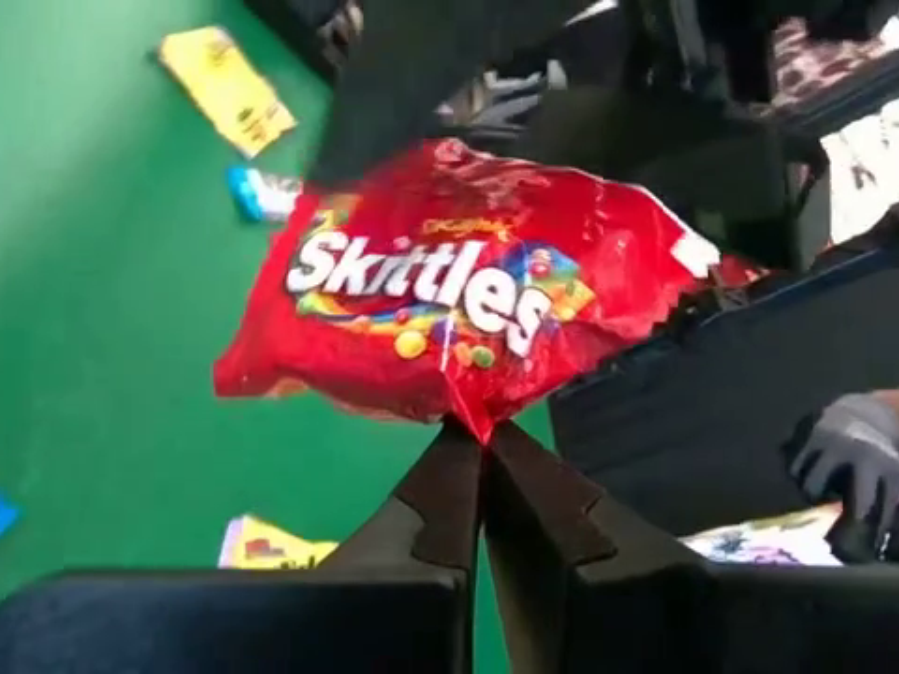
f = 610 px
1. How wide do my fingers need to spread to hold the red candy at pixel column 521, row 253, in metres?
0.079 m.
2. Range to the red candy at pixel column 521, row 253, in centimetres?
10.8 cm.
